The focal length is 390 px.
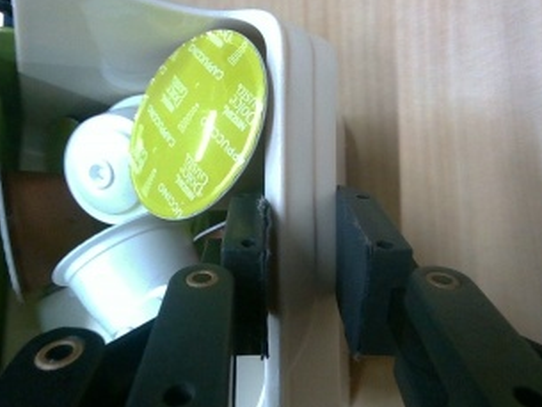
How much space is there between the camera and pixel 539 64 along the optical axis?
101mm

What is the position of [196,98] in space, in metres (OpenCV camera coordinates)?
(-0.018, -0.025, 0.092)

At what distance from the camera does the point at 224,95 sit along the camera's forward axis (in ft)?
0.288

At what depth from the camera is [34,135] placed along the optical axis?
16.0cm

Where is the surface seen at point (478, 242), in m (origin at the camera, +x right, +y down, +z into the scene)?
(0.060, 0.011, 0.112)

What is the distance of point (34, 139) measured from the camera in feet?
0.525

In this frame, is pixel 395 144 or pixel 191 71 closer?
pixel 191 71

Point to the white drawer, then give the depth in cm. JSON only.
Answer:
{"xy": [295, 153], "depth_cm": 8.8}

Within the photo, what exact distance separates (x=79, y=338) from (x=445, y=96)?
12.1 centimetres

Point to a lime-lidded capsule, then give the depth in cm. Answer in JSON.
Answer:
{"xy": [199, 125], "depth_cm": 9.0}

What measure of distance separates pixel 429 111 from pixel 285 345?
0.090m

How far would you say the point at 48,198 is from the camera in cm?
14.2

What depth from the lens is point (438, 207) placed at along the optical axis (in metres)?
0.124

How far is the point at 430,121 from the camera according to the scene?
128 mm

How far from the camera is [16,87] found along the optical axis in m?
0.133

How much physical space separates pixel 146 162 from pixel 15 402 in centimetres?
6.1

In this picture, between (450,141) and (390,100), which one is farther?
(390,100)

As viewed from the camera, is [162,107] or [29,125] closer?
[162,107]

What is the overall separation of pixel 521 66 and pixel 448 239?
0.052 metres
